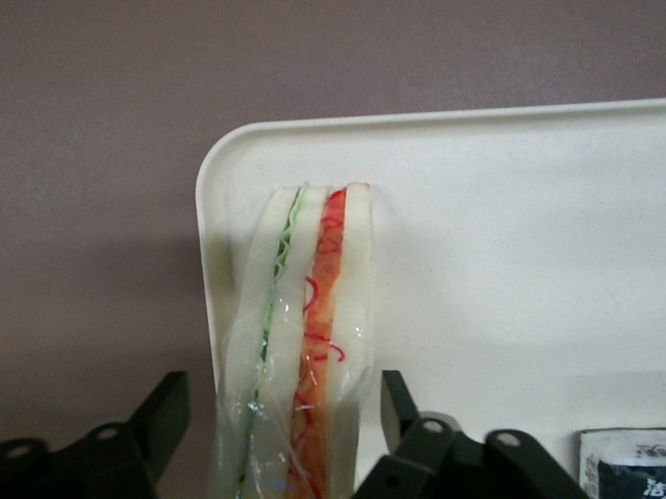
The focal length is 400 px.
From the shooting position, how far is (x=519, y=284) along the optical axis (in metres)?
0.20

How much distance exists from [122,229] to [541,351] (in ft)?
0.75

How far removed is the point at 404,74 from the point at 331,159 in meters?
0.05

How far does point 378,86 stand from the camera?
194mm

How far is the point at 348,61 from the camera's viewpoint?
193 millimetres

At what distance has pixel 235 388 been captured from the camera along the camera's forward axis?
5.49 inches

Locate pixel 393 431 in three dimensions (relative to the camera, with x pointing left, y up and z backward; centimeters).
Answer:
(-1.7, -5.4, -12.1)

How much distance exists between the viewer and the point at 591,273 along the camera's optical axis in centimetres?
19.8

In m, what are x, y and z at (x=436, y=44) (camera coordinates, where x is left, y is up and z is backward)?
(-0.047, 0.100, -0.189)

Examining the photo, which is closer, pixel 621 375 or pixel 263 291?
pixel 263 291

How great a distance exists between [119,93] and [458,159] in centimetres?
17.3

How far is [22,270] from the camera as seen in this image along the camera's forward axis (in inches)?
8.67

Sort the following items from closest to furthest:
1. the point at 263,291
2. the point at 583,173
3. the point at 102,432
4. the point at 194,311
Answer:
1. the point at 102,432
2. the point at 263,291
3. the point at 583,173
4. the point at 194,311

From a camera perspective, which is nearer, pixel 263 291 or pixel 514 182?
pixel 263 291

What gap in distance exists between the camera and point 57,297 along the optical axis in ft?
0.72

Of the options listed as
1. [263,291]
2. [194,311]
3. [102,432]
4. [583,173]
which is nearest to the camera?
[102,432]

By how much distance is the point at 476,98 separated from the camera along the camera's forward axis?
19.2 centimetres

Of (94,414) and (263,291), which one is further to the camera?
(94,414)

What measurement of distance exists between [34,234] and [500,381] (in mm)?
260

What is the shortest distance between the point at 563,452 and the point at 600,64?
195 millimetres

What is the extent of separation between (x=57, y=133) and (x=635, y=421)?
1.097ft

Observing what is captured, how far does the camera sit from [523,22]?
186 mm

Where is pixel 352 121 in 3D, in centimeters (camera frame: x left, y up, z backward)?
(-0.8, 6.3, -19.1)
